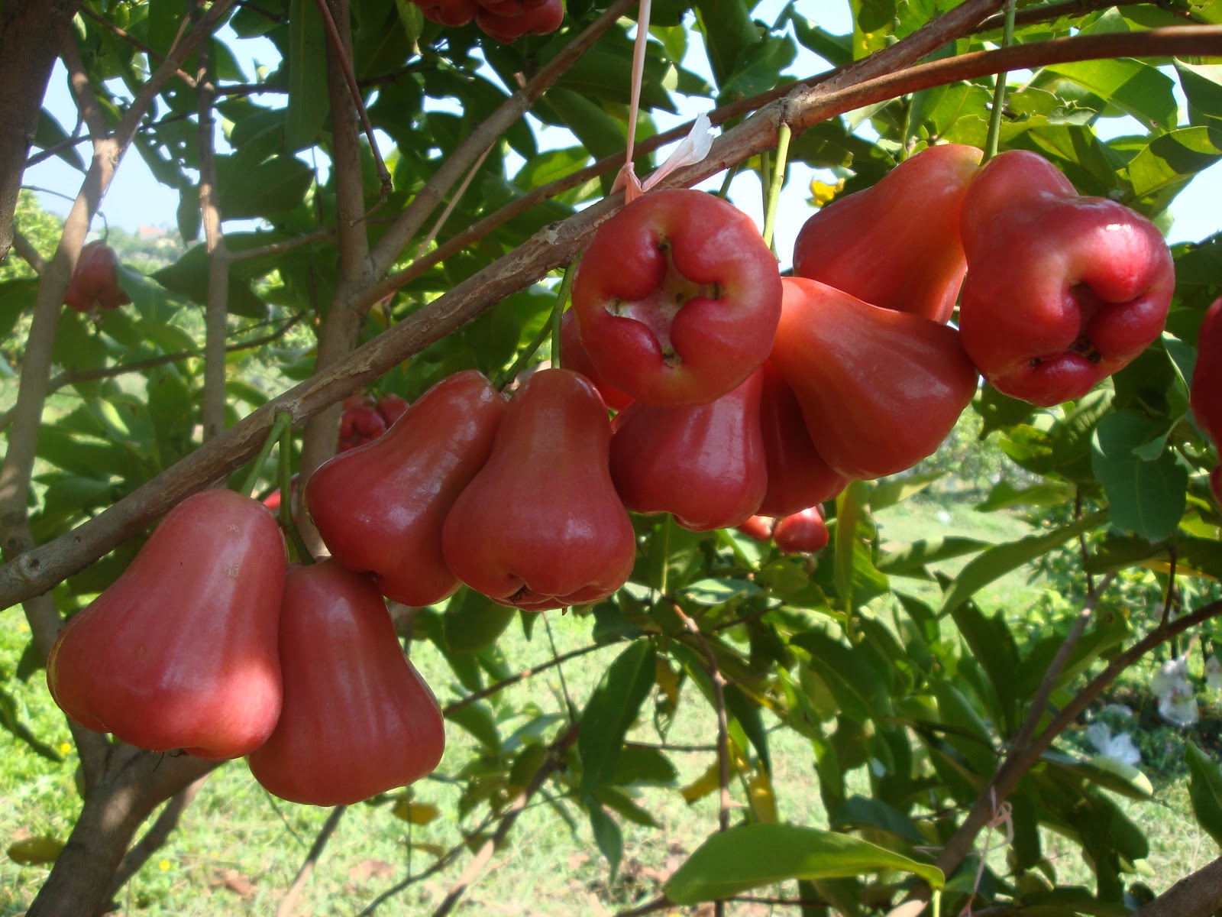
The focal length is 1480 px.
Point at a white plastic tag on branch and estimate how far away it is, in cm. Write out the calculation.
Pixel: (672, 162)
Edges: (612, 191), (712, 131)
Apparent size = √((712 − 612)² + (191 − 131)²) = 117 px
Physical size ≈ 2.8 cm
Distance = focal length × physical size / apparent size = 1480 × 2.8 / 117 = 35.4 cm
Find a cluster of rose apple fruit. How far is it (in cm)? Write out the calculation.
Pixel: (578, 470)
Edges: (73, 718), (1117, 205)
Apparent size = √((1117 − 73)² + (718 − 205)²) = 1163 px
Physical size ≈ 28.0 cm
Distance = focal length × physical size / apparent size = 1480 × 28.0 / 1163 = 35.6 cm
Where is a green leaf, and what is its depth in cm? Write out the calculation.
Pixel: (780, 861)
Edges: (670, 878), (936, 868)
Apparent size = √((936 − 670)² + (878 − 868)²) = 266 px
Physical size ≈ 7.6 cm
Distance = focal length × physical size / apparent size = 1480 × 7.6 / 266 = 42.3 cm
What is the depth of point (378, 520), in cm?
36.9
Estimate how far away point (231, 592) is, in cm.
35.4
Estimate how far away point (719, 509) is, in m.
0.36
